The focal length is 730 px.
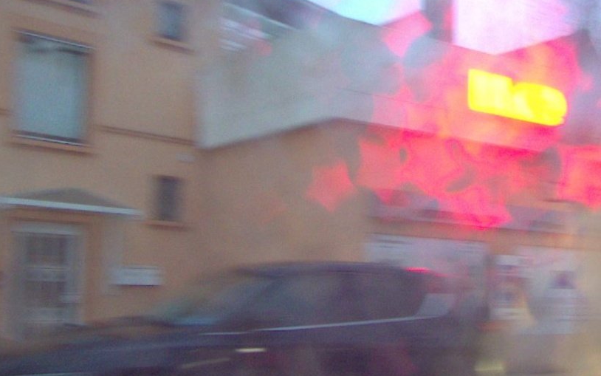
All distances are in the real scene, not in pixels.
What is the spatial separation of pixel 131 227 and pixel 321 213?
375cm

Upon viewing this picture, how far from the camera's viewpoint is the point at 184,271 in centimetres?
1318

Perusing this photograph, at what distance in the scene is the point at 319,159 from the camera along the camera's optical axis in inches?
426

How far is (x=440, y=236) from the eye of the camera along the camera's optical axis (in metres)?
11.4

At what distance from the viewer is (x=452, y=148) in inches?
459

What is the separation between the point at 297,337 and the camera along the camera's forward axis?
545 centimetres

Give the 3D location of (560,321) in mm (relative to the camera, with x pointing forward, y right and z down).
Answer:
(12570, 4676, 2291)

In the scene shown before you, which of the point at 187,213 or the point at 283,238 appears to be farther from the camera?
the point at 187,213

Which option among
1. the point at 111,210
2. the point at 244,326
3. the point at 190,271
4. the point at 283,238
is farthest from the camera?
the point at 190,271

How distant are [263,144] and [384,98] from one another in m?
2.22

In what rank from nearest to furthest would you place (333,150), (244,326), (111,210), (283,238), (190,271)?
(244,326), (333,150), (283,238), (111,210), (190,271)

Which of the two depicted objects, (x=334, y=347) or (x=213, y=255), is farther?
(x=213, y=255)

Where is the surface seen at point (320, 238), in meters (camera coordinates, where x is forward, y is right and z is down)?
(10.65, 0.31, 0.72)

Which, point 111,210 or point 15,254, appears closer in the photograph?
point 15,254

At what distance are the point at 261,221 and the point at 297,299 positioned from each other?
6.00 metres

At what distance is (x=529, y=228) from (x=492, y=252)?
1.12 meters

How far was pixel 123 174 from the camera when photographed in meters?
12.6

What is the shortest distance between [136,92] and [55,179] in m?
2.05

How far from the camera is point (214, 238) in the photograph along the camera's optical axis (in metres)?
13.1

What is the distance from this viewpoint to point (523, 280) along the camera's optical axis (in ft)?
39.0

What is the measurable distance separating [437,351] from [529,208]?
270 inches

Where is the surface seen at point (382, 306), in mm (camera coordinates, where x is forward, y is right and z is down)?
(6207, 718, 989)

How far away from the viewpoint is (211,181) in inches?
523
